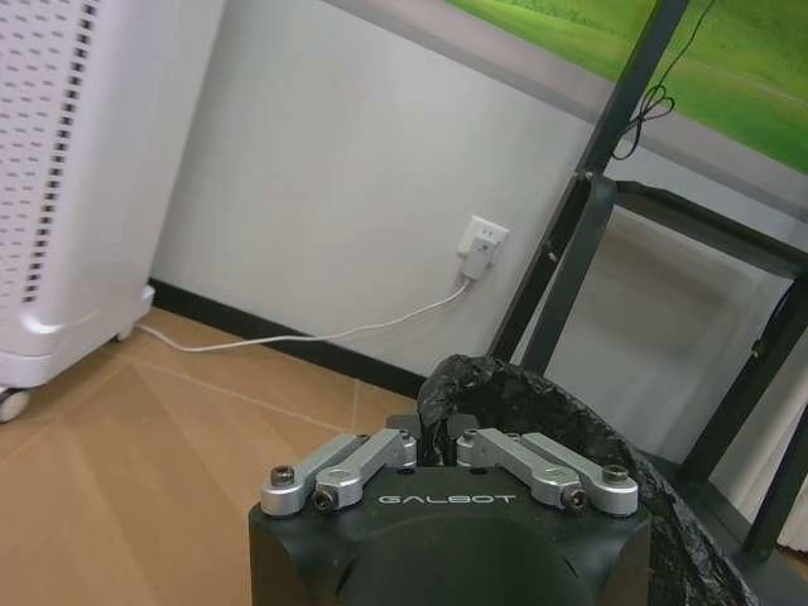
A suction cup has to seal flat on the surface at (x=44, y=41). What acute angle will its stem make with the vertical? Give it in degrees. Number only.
89
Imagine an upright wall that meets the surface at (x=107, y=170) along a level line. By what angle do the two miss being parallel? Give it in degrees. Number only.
0
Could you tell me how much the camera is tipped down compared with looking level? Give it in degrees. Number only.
14
